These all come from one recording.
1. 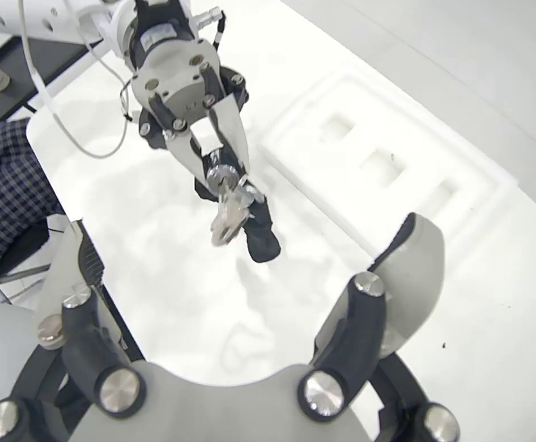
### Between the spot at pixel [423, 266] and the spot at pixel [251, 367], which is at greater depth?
the spot at pixel [251, 367]

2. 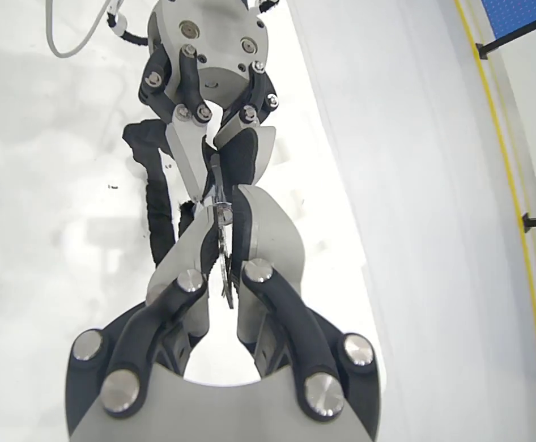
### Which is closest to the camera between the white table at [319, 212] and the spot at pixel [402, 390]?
the white table at [319, 212]

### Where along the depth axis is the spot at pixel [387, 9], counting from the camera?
around 164.0 centimeters

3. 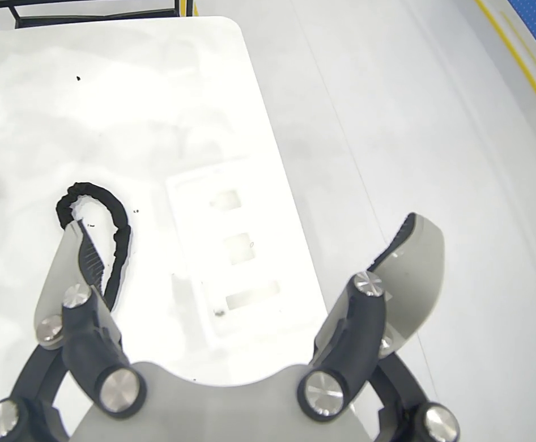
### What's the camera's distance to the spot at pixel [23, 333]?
around 37.8 centimeters

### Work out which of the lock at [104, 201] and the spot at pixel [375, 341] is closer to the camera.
the spot at pixel [375, 341]

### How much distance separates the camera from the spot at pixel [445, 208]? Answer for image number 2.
around 179.6 centimeters

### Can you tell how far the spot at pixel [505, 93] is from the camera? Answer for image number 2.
around 234.9 centimeters

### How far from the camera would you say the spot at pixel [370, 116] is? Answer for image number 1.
around 42.8 centimeters

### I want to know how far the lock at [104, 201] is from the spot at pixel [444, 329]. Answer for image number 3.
around 144.6 centimeters

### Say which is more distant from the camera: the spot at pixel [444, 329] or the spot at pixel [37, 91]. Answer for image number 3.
the spot at pixel [444, 329]

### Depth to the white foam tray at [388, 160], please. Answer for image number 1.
around 41.5 centimeters

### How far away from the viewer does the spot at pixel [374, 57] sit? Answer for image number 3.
around 156.7 centimeters

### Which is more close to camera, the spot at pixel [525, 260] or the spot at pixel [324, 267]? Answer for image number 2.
the spot at pixel [324, 267]

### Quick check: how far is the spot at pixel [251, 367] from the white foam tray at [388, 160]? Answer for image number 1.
around 36.3 centimeters

